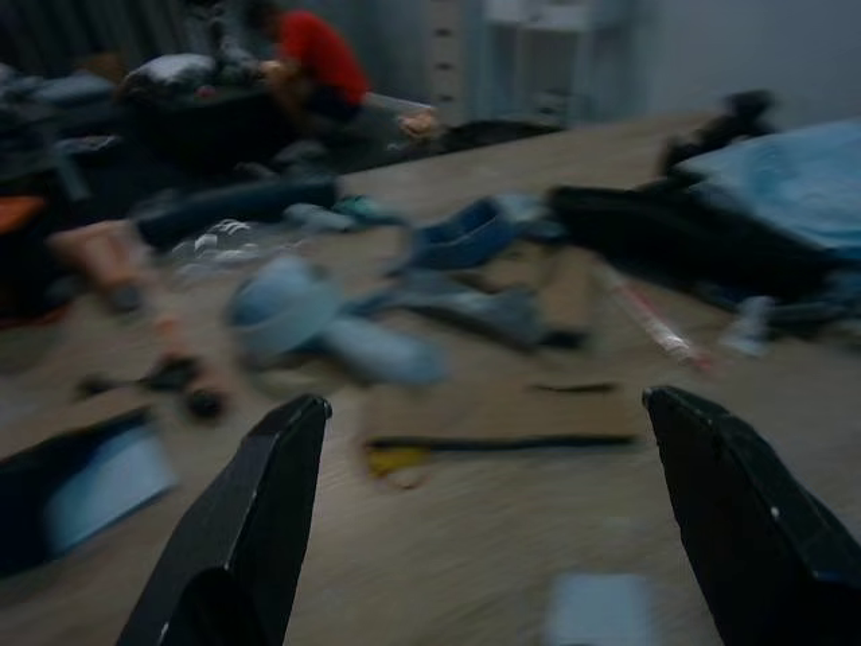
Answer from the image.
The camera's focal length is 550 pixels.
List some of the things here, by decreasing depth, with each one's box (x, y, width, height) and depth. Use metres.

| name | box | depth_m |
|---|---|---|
| cardboard piece | [48, 222, 92, 69] | 0.450 |
| blue denim cloth | [396, 199, 122, 73] | 0.437 |
| blue denim cloth | [682, 120, 179, 140] | 0.407 |
| black bag | [548, 187, 290, 114] | 0.406 |
| cardboard piece | [538, 248, 58, 84] | 0.387 |
| gray cloth | [354, 271, 194, 79] | 0.356 |
| cardboard piece | [366, 380, 273, 70] | 0.303 |
| yellow object | [367, 447, 63, 32] | 0.288 |
| black bag | [644, 388, 217, 258] | 0.069 |

